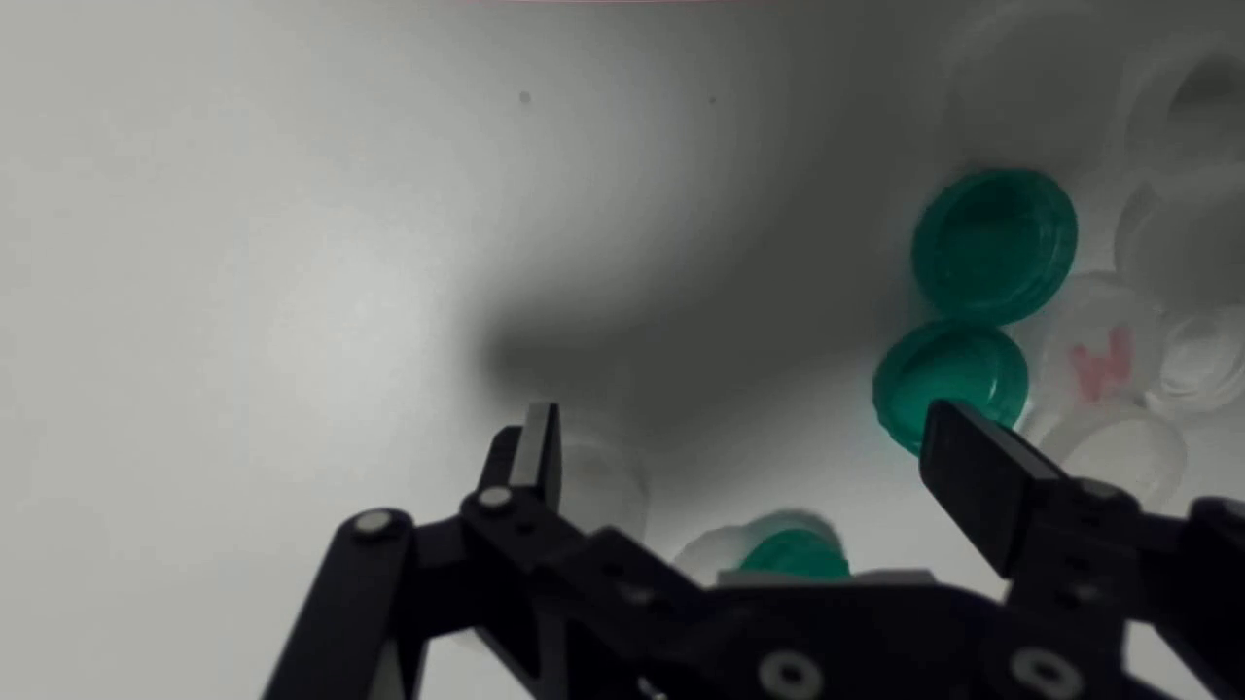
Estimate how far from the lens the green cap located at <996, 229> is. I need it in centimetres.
17.9 cm.
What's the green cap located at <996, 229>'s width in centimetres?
4.2 cm.
